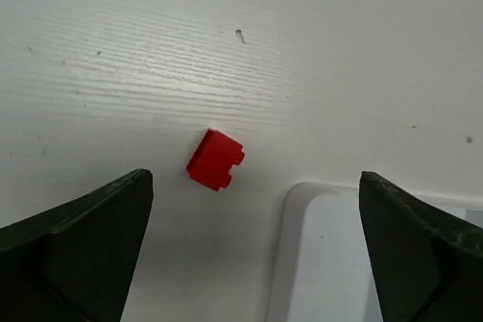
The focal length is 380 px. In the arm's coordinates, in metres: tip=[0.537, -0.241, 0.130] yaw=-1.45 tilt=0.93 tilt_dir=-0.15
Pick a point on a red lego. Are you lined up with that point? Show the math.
Red lego: pixel (218, 153)
Going straight down, the gripper lands at: (217, 165)
Gap right in the image ~ 0.001 m
Gap up in the image ~ 0.007 m
Image right, in the arm's axes = (cos(yaw), sin(yaw)) = (cos(-1.45), sin(-1.45)) = (0.121, -0.993)
Image up, in the arm's axes = (-sin(yaw), cos(yaw)) = (0.993, 0.121)
Move = gap right * image right + gap up * image up = 0.001 * (0.121, -0.993) + 0.007 * (0.993, 0.121) = (0.007, 0.000) m
Goal = tip + move = (0.537, -0.241) + (0.007, 0.000) = (0.544, -0.241) m
Distance to move = sqrt(0.007**2 + 0.000**2) = 0.007 m
Lined up (within 0.02 m)? 0.007 < 0.02, so yes
